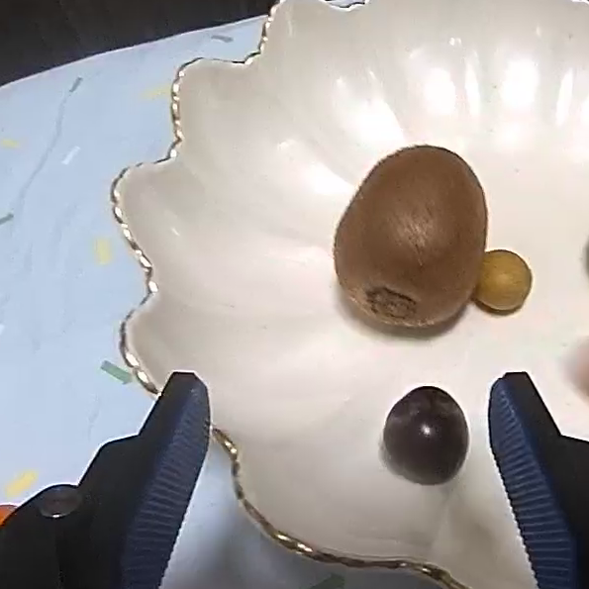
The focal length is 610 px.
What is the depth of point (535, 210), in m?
0.260
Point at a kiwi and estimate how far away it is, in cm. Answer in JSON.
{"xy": [411, 236], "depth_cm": 19.4}
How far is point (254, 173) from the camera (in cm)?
25.0
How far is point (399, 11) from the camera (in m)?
0.283
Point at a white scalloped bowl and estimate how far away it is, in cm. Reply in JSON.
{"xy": [317, 112], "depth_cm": 27.4}
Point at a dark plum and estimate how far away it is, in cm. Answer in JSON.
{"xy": [426, 434], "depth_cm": 17.4}
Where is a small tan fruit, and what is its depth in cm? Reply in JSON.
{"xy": [502, 282], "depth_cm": 21.4}
